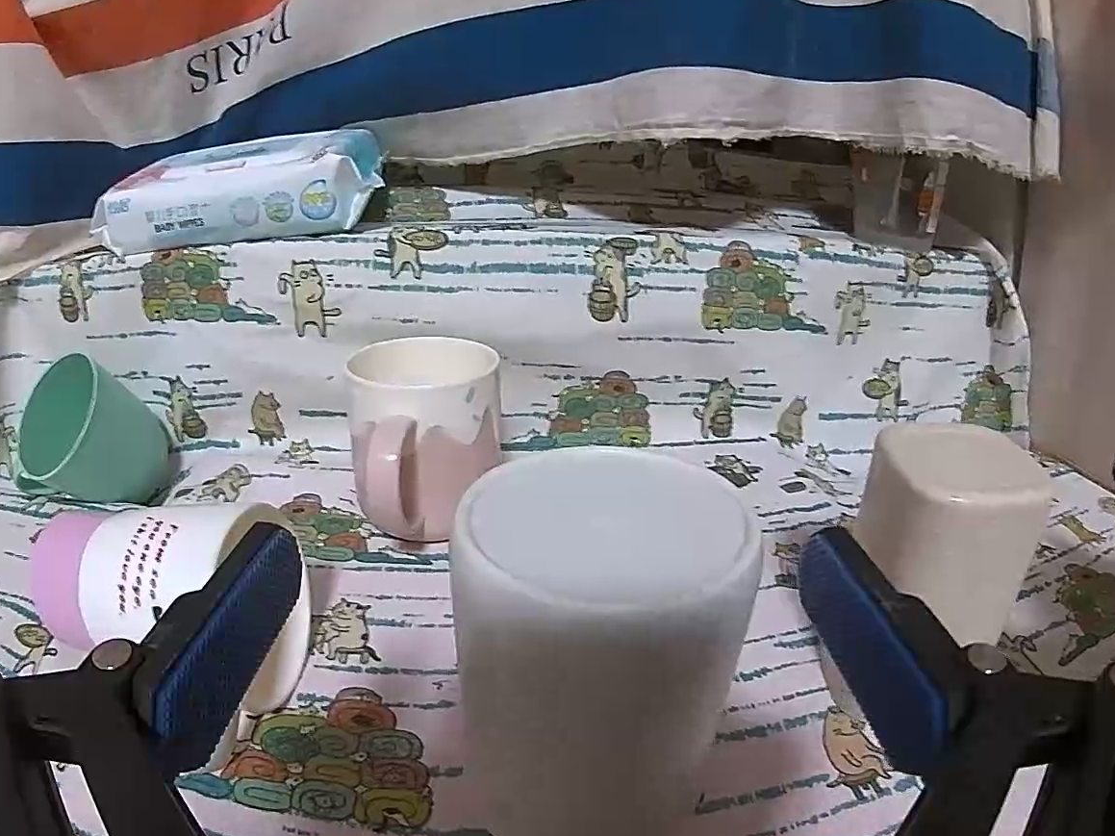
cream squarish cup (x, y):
[949, 533]
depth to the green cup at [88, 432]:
274 mm
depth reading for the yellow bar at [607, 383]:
Yellow bar not found
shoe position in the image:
Shoe not visible
